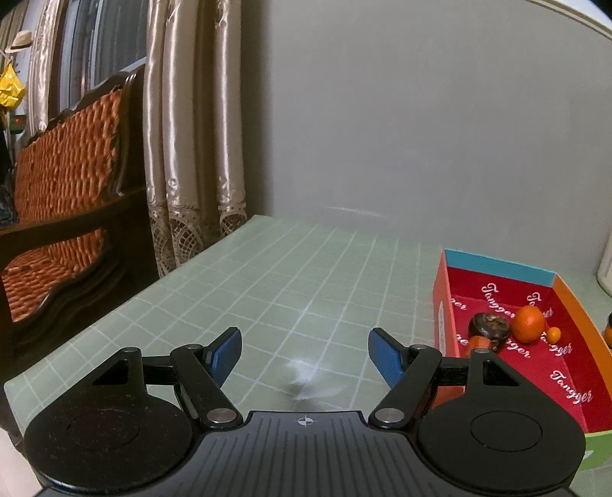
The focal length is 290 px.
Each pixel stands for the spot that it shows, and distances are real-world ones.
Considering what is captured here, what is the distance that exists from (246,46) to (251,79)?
0.087m

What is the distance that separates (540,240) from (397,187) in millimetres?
310

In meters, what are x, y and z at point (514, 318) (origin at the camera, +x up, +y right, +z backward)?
(-0.056, 0.215, -0.232)

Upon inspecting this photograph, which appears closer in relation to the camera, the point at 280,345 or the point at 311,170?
the point at 280,345

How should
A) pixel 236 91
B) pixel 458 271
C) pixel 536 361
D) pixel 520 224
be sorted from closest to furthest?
1. pixel 536 361
2. pixel 458 271
3. pixel 520 224
4. pixel 236 91

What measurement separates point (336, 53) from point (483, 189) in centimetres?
37.2

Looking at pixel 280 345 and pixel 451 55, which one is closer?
pixel 280 345

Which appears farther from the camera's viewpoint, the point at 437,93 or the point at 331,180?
the point at 331,180

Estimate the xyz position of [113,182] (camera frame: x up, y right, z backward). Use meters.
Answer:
(0.194, -0.455, -0.544)

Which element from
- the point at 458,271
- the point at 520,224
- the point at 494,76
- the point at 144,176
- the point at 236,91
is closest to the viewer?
the point at 458,271

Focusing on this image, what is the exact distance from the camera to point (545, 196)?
378mm

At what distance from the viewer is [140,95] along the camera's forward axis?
19.31 inches

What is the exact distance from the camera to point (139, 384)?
0.220 feet

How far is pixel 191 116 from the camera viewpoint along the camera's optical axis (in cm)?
46.0

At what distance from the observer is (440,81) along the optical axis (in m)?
0.385

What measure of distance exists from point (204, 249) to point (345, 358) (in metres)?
0.441

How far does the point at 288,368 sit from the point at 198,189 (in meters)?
0.446

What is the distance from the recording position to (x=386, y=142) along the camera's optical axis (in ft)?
1.555

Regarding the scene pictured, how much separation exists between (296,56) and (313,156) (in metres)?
0.219

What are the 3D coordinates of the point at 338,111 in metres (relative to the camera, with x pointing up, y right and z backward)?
(0.288, 0.063, -0.483)

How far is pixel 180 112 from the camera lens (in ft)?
1.447

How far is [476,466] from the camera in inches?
1.50

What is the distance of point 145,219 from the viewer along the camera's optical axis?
1.905ft
